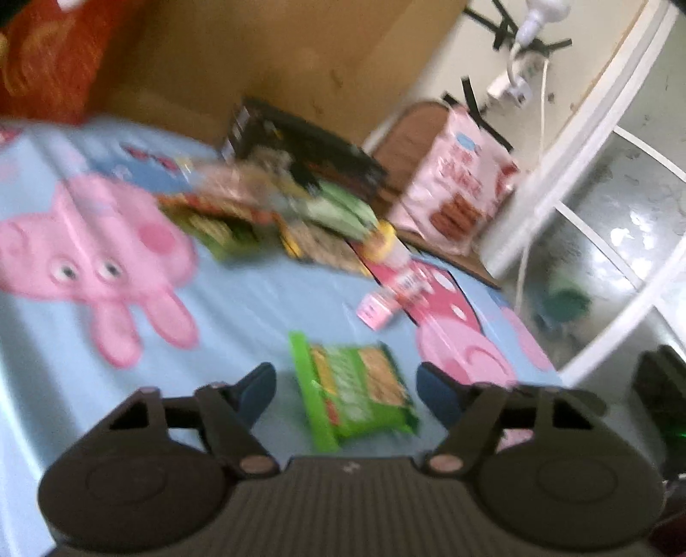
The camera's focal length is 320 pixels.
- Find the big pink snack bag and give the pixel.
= [458, 189]
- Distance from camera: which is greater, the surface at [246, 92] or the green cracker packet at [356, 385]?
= surface at [246, 92]
